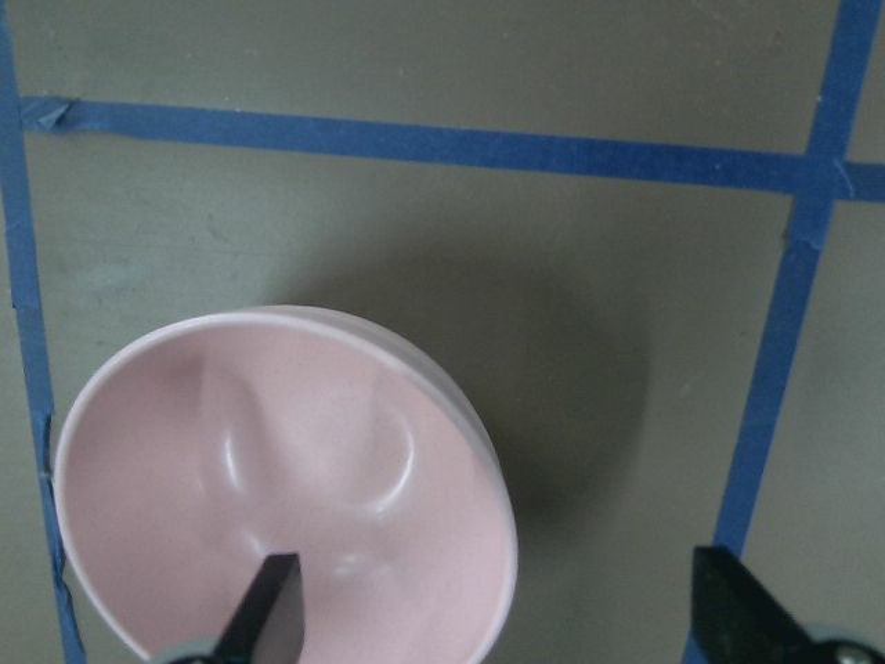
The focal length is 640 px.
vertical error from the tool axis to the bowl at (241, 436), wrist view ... Up 0.018 metres.
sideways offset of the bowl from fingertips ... Left 0.081 metres.
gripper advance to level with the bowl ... 0.056 metres.
